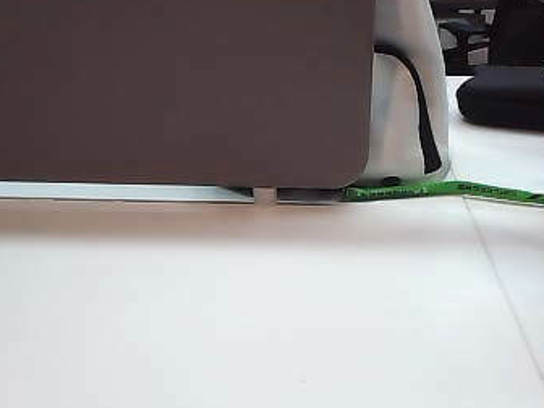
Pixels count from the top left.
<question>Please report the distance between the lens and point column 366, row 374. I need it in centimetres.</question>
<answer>44.5 cm</answer>
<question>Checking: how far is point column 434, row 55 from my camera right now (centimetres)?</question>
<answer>75.9 cm</answer>
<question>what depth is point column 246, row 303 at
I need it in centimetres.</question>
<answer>53.4 cm</answer>
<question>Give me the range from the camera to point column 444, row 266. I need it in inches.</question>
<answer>23.3 in</answer>
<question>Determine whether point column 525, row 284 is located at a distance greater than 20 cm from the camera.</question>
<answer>yep</answer>
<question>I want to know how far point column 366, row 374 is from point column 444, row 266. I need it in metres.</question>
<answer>0.177 m</answer>
